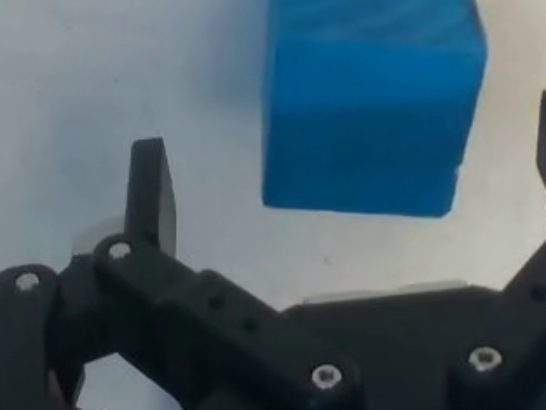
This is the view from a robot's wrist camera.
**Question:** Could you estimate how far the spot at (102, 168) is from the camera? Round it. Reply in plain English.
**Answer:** 33 cm or so.

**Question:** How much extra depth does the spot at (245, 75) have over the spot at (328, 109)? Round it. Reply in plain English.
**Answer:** The spot at (245, 75) is 6 cm farther back.

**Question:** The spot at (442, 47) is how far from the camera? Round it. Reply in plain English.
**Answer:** The spot at (442, 47) sits about 24 cm away.

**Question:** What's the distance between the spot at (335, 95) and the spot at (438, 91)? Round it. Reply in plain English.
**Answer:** Roughly 2 cm in a straight line.

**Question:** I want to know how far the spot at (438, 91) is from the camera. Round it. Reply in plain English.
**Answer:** The spot at (438, 91) sits about 25 cm away.

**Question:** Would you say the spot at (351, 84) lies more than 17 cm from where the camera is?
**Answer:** Yes

